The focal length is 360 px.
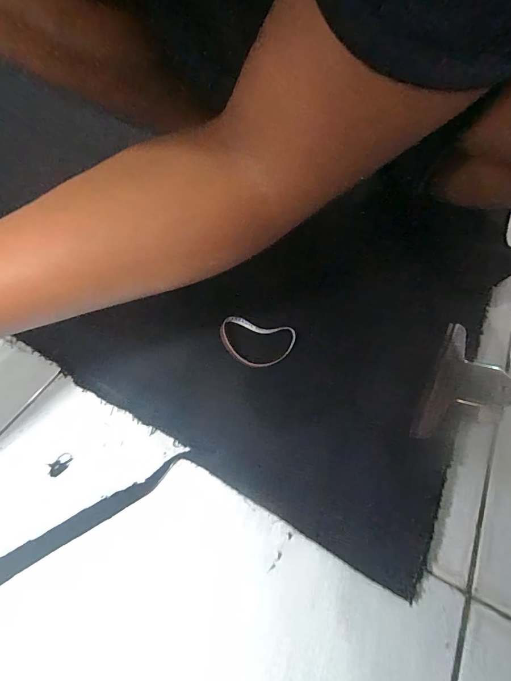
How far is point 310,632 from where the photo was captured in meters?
0.25

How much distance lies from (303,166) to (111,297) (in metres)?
0.12

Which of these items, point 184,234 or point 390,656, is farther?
point 390,656

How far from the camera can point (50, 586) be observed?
0.935 ft

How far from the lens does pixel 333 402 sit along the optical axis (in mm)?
349

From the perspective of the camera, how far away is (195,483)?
1.019ft

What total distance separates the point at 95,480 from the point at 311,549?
0.19 meters

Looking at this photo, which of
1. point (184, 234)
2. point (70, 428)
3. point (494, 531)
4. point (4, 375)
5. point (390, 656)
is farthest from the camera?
point (4, 375)

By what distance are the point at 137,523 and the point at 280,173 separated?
0.30m

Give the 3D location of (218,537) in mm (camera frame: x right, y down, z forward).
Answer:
(-30, 160, 290)

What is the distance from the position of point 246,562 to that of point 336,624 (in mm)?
74

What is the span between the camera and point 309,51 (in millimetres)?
143

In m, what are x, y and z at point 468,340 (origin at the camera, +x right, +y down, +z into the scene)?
(0.216, 0.000, 0.364)

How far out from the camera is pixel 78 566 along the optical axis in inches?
11.55

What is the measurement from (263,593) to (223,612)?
3.3 cm

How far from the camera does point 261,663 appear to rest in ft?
0.79

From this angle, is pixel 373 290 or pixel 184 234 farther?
pixel 373 290

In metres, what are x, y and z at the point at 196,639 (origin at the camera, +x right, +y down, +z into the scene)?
(-0.043, 0.218, 0.261)

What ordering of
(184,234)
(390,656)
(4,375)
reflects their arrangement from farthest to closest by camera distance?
1. (4,375)
2. (390,656)
3. (184,234)

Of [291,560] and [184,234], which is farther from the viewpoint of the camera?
[291,560]

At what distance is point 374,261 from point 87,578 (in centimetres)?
39.6

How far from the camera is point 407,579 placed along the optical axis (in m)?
0.26

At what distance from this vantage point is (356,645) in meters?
0.24
